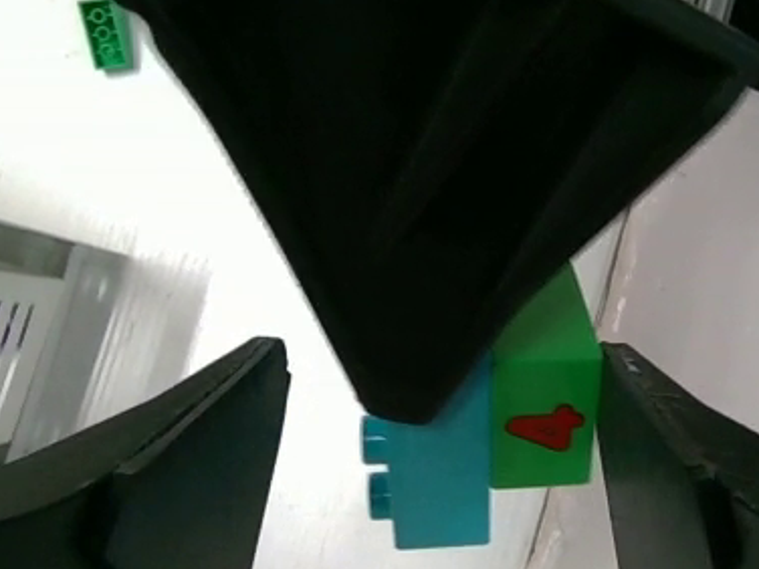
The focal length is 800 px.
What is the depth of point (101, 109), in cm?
37.9
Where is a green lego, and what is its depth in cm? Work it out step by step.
Position in the image: (546, 352)
Edge pixels: (493, 376), (600, 378)
Apparent size = sqrt((600 - 493)^2 + (378 - 376)^2) = 107 px
Physical size ≈ 1.9 cm
Distance from the camera = focal length * physical size / apparent size = 800 * 1.9 / 107 = 14.2 cm
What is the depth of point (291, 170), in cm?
9.5
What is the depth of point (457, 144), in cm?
9.5
